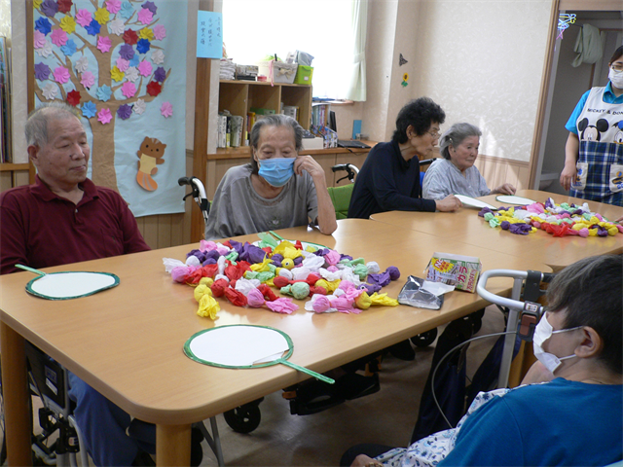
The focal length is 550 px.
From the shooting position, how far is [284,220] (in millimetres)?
2395

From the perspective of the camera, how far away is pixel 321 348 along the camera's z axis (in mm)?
1257

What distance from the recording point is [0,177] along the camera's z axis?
3.21 m

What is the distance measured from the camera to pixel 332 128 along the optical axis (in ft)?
17.0

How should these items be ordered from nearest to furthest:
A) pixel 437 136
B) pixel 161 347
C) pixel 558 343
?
pixel 558 343 < pixel 161 347 < pixel 437 136

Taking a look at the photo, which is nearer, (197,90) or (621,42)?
(197,90)

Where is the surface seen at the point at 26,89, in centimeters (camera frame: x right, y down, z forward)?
(-163, -82, 317)

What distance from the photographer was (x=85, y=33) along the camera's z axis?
11.1 ft

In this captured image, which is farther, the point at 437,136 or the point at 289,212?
the point at 437,136

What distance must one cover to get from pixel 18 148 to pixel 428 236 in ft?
7.99

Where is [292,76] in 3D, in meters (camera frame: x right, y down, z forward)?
(-0.16, -1.29, 4.55)

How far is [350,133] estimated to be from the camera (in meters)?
5.72

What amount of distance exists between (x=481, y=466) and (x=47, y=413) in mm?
1252

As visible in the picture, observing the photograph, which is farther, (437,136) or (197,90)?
(197,90)

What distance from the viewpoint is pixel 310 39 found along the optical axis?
5137 millimetres

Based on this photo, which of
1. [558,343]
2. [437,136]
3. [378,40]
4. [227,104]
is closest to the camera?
[558,343]

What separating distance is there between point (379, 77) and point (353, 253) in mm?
3915

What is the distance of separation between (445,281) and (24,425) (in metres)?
1.32

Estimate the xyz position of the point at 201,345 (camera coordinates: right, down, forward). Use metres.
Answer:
(-0.24, 0.25, 1.22)

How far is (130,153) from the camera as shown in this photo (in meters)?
3.78

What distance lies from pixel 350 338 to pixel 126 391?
0.53 m

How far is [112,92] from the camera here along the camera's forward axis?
11.8ft

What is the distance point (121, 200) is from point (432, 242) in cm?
125
